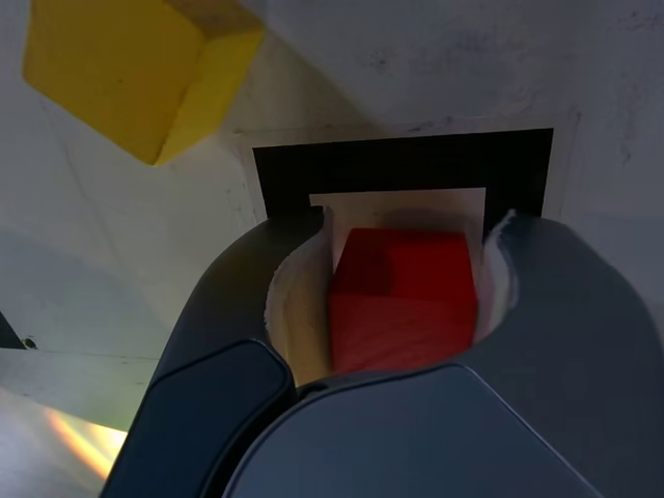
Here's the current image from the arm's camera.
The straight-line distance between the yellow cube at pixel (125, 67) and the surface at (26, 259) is 15.0 centimetres.
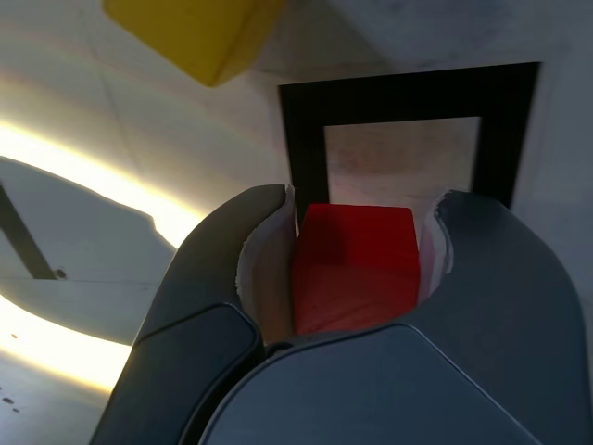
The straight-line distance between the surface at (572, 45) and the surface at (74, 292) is 29.3 centimetres.
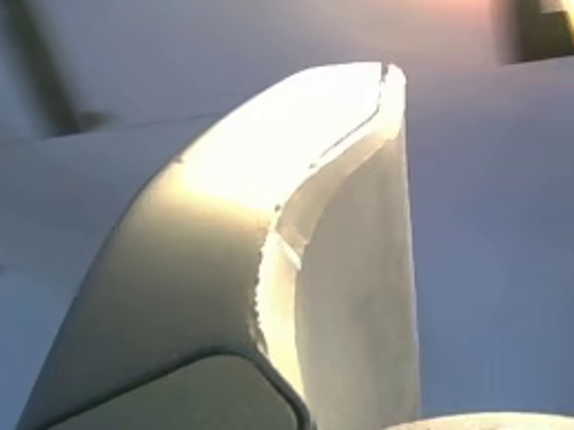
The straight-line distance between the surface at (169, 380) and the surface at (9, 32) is 29.7 centimetres.
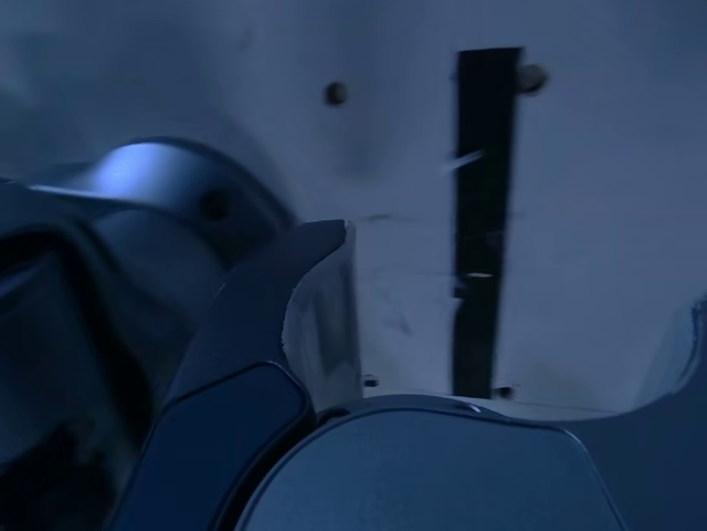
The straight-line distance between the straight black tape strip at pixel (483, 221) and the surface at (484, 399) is 9.4 centimetres.
